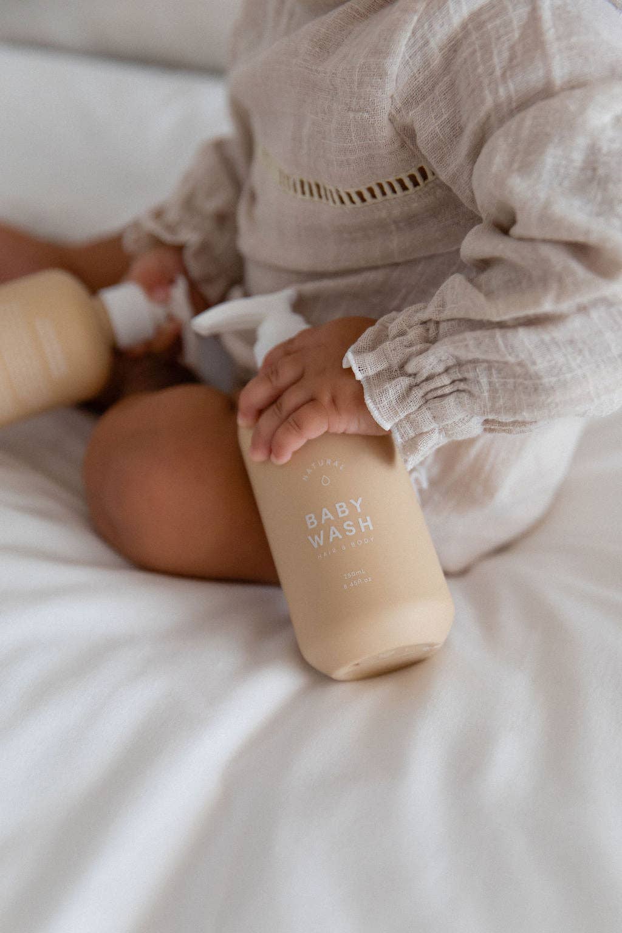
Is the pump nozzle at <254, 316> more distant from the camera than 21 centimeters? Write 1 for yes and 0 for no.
1
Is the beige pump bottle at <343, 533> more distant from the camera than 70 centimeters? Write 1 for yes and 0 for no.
0
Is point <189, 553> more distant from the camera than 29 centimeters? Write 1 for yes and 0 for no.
1
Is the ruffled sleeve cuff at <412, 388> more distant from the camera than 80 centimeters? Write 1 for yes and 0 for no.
0
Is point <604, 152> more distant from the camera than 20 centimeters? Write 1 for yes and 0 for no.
1
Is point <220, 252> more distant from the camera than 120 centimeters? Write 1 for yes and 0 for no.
0
